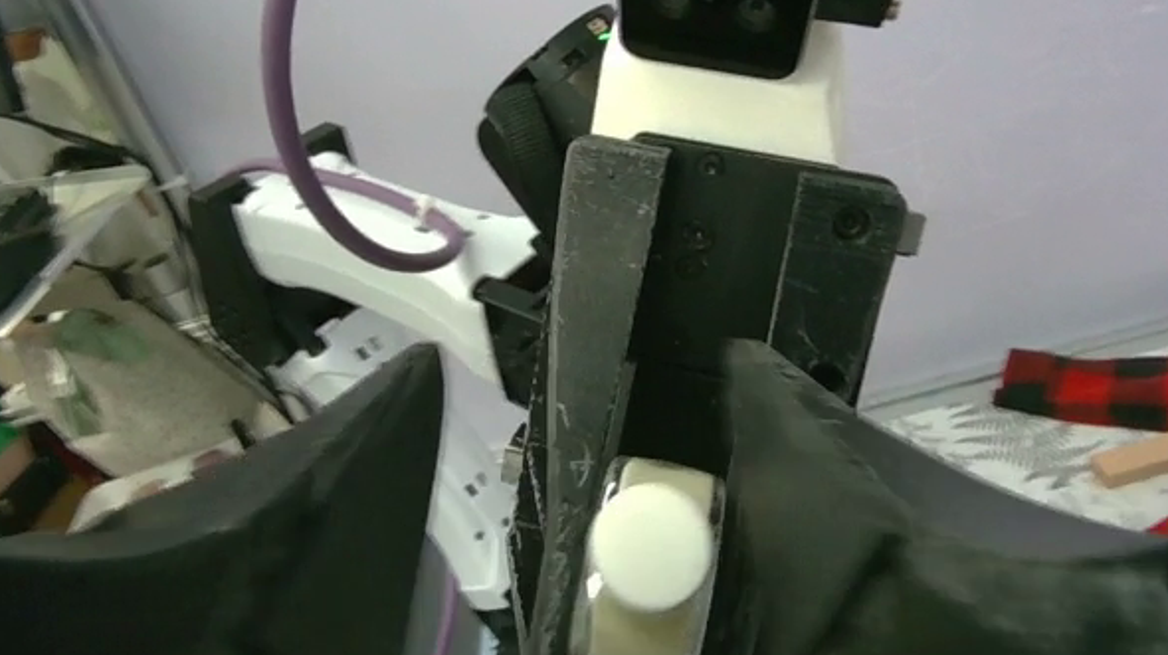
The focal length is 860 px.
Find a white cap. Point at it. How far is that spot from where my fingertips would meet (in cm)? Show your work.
Where the fingertips would meet: at (583, 356), depth ≈ 14.9 cm
White cap: at (652, 539), depth ≈ 10.8 cm
Ahead = object depth − fingertip depth = 10.8 − 14.9 = -4.1 cm
Right of the fingertips ≈ 0.9 cm
Down from the fingertips ≈ 1.8 cm
Distance = √(ahead² + right² + down²) = √((-4.1)² + 0.9² + 1.8²) = 4.6 cm
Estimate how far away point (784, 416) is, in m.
0.105
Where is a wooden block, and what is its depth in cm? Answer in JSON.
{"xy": [1165, 454], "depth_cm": 63.2}
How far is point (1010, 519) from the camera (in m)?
0.069
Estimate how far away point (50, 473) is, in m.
2.220
